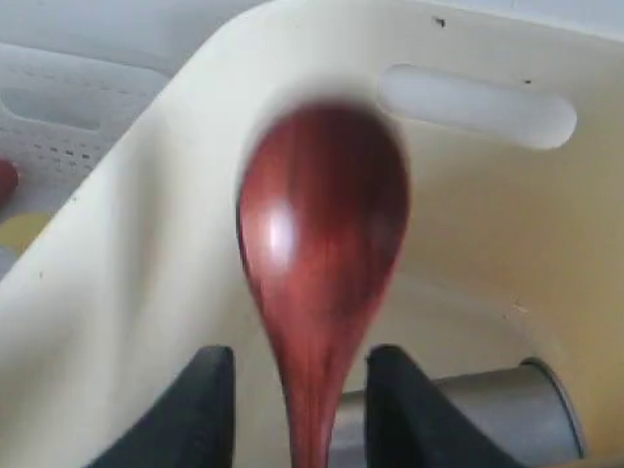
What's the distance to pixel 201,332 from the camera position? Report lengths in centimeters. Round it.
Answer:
~25 cm.
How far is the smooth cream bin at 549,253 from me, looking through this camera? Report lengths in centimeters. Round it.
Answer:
~28 cm.
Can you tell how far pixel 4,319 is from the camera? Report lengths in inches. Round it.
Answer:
~6 in.
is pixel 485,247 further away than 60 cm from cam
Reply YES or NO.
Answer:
NO.
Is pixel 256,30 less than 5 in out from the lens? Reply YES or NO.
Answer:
NO.
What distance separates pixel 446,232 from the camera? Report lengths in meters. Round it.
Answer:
~0.30 m.
